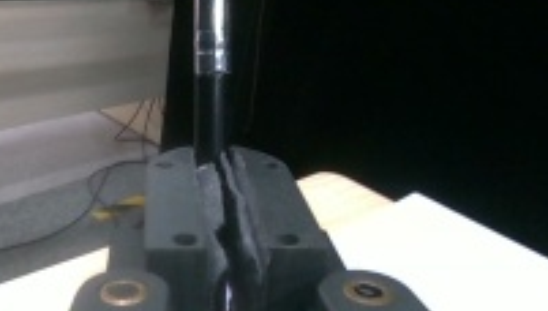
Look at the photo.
Say the depth of point x=342, y=28. Tell me briefly.
1.32 m.

Estimate how far point x=342, y=28 lies from point x=107, y=216 in the physical scene. Answer in a sentence.
That's roughly 0.89 m.

Point x=244, y=1 is how far from the camera? Tell me briefly.
Maybe 1.36 m.

Checking: how far is point x=85, y=173 from my camera right now? Answer in a sentence.
It's about 1.93 m away.

